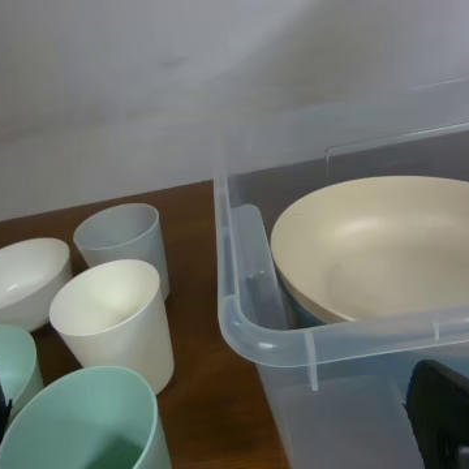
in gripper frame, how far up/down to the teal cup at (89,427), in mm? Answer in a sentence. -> The gripper's vertical error to the teal cup at (89,427), expressed in its own frame, is 130 mm down.
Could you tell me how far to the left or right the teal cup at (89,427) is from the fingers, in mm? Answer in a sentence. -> The off-center distance of the teal cup at (89,427) from the gripper centerline is 69 mm left.
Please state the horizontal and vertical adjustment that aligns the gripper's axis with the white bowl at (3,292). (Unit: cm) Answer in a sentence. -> Aligning the claw with the white bowl at (3,292) in the tool frame takes 22 cm left and 18 cm down.
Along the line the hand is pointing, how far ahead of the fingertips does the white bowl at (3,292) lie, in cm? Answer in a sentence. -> The forward offset of the white bowl at (3,292) from the gripper's fingertips along the gripper's pointing direction is 31 cm.
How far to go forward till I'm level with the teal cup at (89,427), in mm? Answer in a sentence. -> The forward distance from the fingertips along the approach axis to the teal cup at (89,427) is 95 mm.
